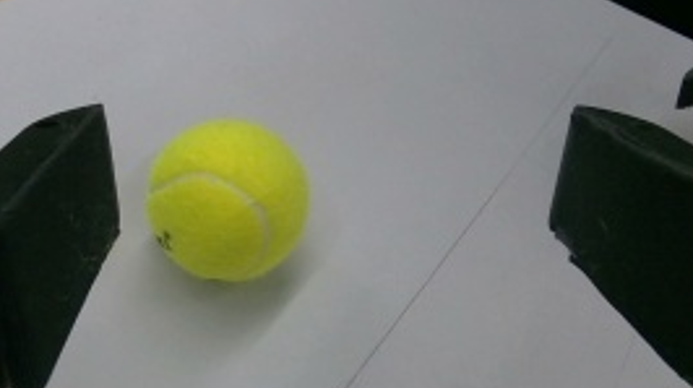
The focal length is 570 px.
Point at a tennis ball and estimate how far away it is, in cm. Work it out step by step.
Pixel: (227, 178)
Opposite edges: (147, 200), (308, 200)
Span in pixels = 308 - 147 = 161 px
Real span ~ 6.3 cm
Distance from the camera = focal length * real span / span in pixels = 570 * 6.3 / 161 = 22.3 cm
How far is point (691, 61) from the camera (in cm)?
45.4
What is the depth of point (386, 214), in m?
0.288
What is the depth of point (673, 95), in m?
0.415
